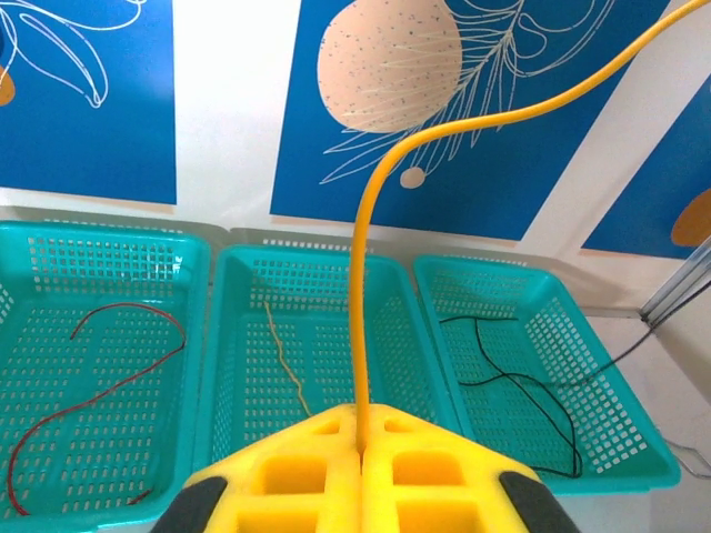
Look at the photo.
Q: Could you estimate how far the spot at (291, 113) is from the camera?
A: 52.5 cm
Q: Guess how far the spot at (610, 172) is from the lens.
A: 66.0 cm
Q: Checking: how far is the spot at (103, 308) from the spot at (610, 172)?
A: 75.4 cm
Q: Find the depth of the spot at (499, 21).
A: 48.8 cm
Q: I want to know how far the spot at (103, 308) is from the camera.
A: 57.6 cm
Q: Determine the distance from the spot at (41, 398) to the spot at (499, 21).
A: 65.9 cm
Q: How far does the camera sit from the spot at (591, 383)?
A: 60.7 cm
